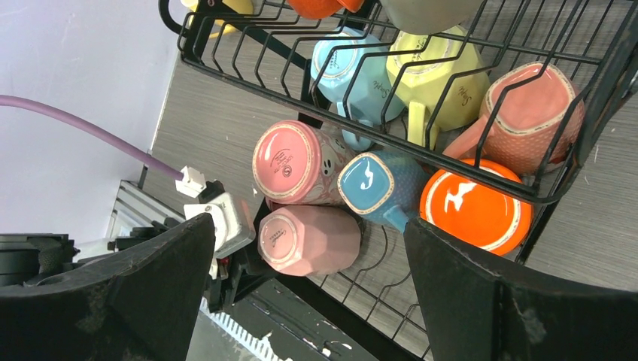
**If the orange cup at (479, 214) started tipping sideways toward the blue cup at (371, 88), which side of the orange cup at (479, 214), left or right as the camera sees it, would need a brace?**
left

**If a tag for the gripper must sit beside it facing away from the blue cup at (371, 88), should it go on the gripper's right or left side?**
left

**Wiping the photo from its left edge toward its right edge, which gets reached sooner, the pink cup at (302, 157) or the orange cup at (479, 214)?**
the pink cup

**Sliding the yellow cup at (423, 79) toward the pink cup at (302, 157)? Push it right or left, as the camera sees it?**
left

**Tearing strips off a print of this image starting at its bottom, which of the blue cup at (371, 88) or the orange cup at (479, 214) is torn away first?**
the orange cup

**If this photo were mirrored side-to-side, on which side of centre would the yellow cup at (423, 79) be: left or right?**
left

